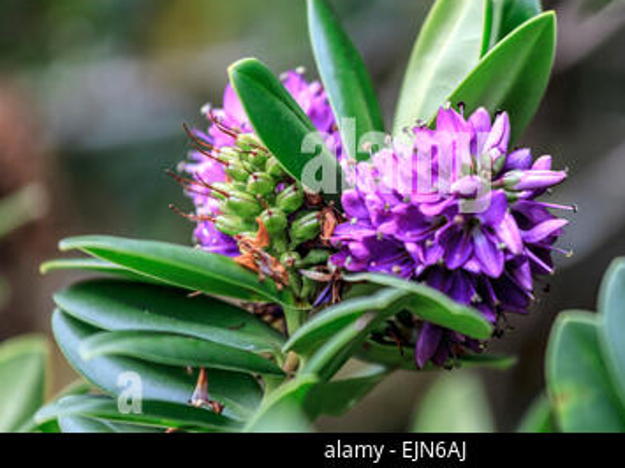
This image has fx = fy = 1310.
**Question:** does the hebe plant at (300, 231) sit further than 20 cm away from the lens
a: Yes b: No
**Answer:** a

**Question:** What is the direct line distance between the green leaf at (180, 266) and the hebe plant at (300, 231)? Answer in centimeters.
**Answer:** 2.6 cm

**Question:** please estimate depth for the purple flower cluster at (453, 220)
a: 16.9 cm b: 26.1 cm c: 40.3 cm d: 10.9 cm
**Answer:** b

**Question:** What's the camera depth reading for the green leaf at (180, 266)?
a: 16.0 cm b: 25.9 cm
**Answer:** b

**Question:** Give the depth of pixel (599, 358) relative to the camera.
a: 28.2 cm b: 54.4 cm
**Answer:** a

**Question:** In this picture, how far from the camera is pixel (338, 282)?
a: 40.5 cm b: 26.9 cm
**Answer:** b

**Question:** What's the camera's distance to pixel (509, 194)?
a: 26.4 cm b: 83.4 cm c: 46.9 cm
**Answer:** a

